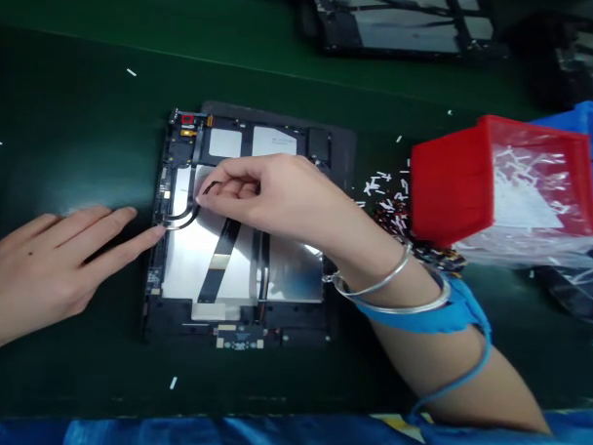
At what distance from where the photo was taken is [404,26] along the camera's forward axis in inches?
14.47

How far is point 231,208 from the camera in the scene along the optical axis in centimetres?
19.4

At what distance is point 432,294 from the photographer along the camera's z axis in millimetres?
224

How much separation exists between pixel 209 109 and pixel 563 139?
0.305 m

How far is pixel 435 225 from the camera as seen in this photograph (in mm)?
336

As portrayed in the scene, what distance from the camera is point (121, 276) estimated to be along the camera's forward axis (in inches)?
7.85

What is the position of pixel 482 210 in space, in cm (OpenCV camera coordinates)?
(12.9, -1.5, 30.0)

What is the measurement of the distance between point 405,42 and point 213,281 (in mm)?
379

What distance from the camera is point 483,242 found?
31.7 centimetres

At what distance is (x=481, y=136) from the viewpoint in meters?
0.304

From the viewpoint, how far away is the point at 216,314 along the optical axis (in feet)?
0.761

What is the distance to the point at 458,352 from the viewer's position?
25.7 centimetres

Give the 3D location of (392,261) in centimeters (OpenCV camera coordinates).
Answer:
(4.7, 2.7, 20.4)

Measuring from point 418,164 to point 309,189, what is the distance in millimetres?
199

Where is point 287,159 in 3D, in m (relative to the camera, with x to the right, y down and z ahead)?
(-0.005, -0.051, 0.195)

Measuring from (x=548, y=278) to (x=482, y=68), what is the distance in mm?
307

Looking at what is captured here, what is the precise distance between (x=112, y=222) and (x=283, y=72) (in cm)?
24.9
